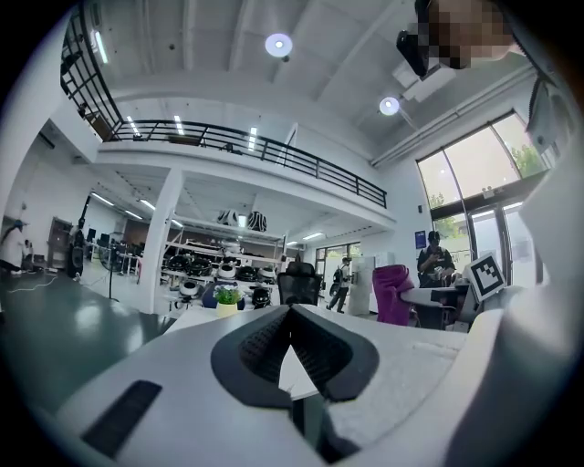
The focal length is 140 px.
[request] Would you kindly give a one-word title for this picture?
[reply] Workshop
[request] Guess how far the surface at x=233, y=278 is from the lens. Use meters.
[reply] 2.05
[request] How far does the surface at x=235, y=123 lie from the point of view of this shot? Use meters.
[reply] 4.17
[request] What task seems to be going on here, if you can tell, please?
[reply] No clear task; the gripper is empty
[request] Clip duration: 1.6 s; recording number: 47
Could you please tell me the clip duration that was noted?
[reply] 1.6 s
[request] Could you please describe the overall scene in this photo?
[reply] A wide fisheye view shows a dark gripper over a light tabletop in a large, bright room with white walls and an upper level behind a black railing. A potted green plant, a dark chair and a purple chair are nearby, with shelves of equipment further back. A few people are in the background, and tall windows let in daylight on the right.
